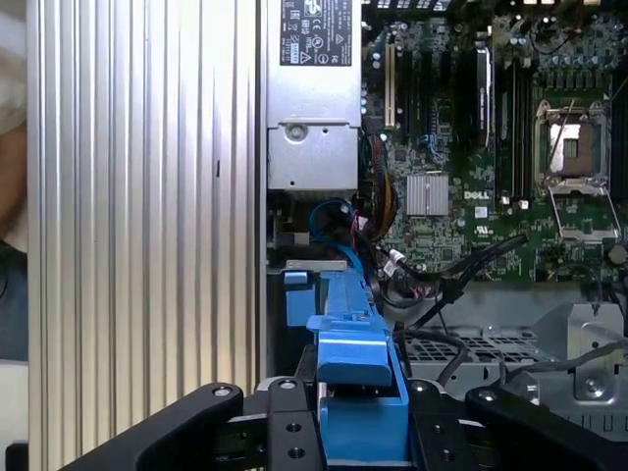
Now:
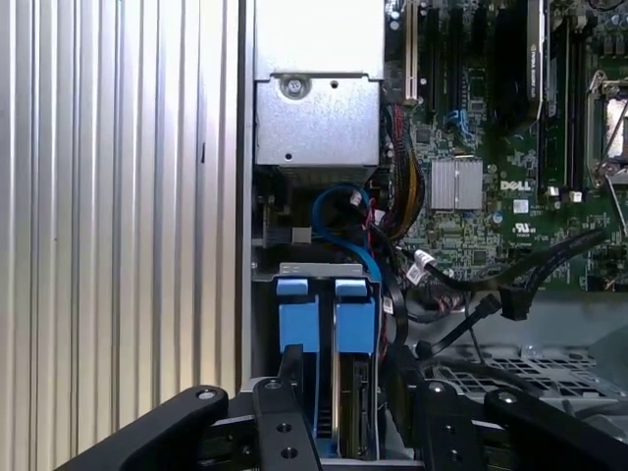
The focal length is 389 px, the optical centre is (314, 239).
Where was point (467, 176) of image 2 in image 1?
[436, 188]
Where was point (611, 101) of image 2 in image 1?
[553, 126]
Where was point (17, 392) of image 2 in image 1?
[66, 369]
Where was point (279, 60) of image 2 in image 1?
[285, 112]
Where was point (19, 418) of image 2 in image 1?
[68, 390]
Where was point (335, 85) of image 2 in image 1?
[325, 131]
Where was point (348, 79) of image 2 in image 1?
[335, 127]
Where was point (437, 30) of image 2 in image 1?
[411, 68]
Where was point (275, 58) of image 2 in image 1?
[282, 111]
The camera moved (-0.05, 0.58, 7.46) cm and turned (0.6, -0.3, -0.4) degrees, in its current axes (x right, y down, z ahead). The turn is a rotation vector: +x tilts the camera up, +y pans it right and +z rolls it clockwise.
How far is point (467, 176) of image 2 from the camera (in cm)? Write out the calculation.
In image 1: (436, 188)
Lens distortion: small
Corrected for the turn = (436, 188) rotated by (-0.6, 0.3, 0.4) degrees = (438, 193)
Shift in x = 438 - 467 = -29 px
Pixels from centre = 438 - 314 = 124 px
Depth = (focal length × move right - pixels from centre × move ahead) / shift = (389 × (-0.05) - 124 × 7.46) / (-29) = (-19.45 - 925.04) / (-29) = -944.49 / (-29) = 32.6 cm
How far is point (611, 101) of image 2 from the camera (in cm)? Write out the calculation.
In image 1: (553, 126)
Lens distortion: small
Corrected for the turn = (553, 126) rotated by (-0.6, 0.3, 0.4) degrees = (556, 132)
Shift in x = 556 - 611 = -55 px
Pixels from centre = 556 - 314 = 242 px
Depth = (focal length × move right - pixels from centre × move ahead) / shift = (389 × (-0.05) - 242 × 7.46) / (-55) = (-19.45 - 1805.32) / (-55) = -1824.77 / (-55) = 33.2 cm
